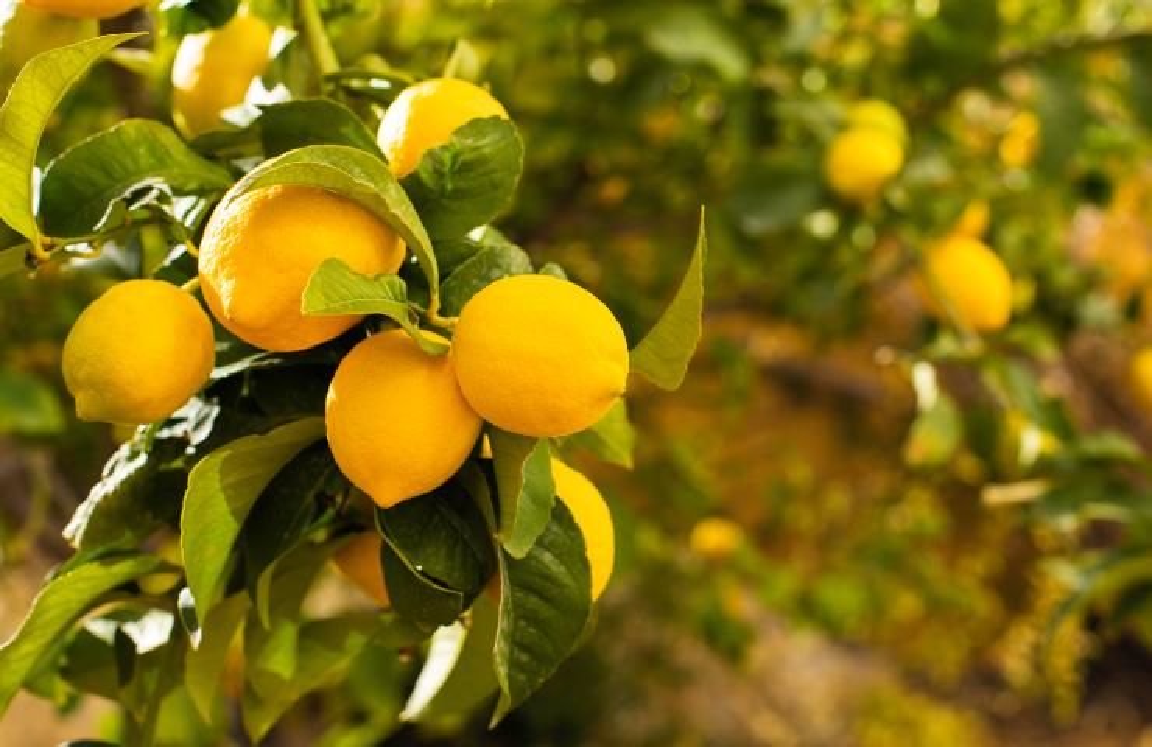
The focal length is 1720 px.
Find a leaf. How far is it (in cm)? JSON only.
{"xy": [540, 610], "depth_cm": 61.6}
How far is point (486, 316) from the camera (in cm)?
57.6
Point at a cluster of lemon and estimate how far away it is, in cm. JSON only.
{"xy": [386, 374], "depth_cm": 58.5}
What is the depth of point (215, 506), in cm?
61.7
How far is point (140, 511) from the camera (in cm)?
66.5
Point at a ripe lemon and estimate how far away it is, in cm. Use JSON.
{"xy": [285, 260], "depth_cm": 57.9}
